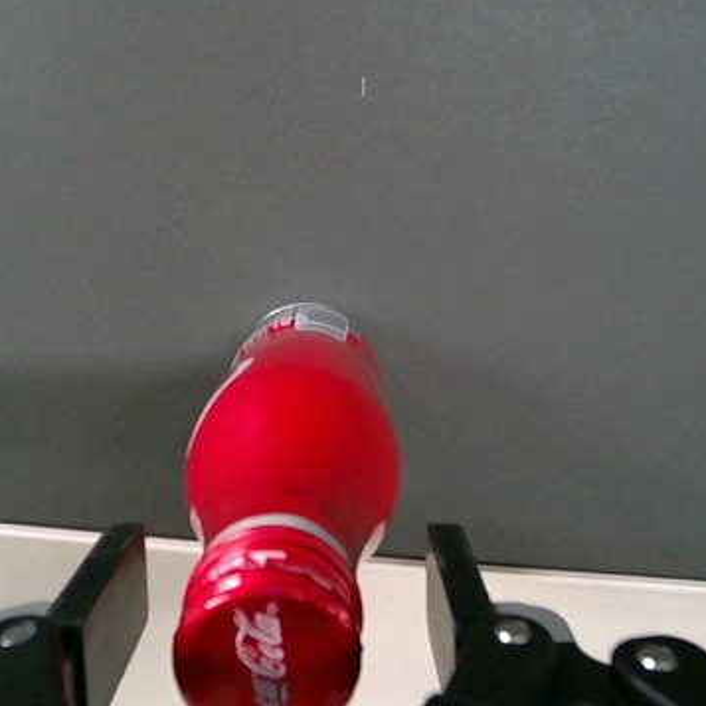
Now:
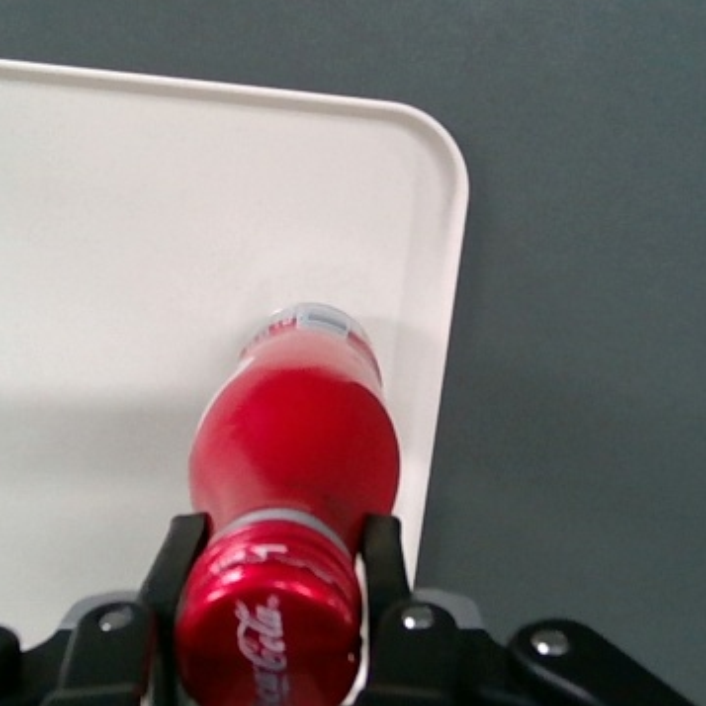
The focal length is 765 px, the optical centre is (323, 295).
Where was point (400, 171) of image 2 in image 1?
out of view
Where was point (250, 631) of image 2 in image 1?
moved
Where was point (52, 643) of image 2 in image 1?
on the gripper
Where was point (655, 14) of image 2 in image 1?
out of view
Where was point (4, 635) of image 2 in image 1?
on the gripper
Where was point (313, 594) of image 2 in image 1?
moved
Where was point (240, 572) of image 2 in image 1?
moved
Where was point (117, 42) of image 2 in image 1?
[493, 533]
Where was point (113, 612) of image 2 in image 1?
on the gripper
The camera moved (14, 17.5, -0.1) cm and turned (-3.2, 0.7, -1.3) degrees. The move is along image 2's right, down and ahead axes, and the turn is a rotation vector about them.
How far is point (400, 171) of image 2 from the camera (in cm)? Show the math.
Match in image 1: out of view, so can't triangulate
Estimated depth ~ 30.8 cm
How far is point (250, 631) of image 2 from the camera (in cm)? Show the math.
Match in image 1: it moved, so can't triangulate
Estimated depth ~ 11.9 cm
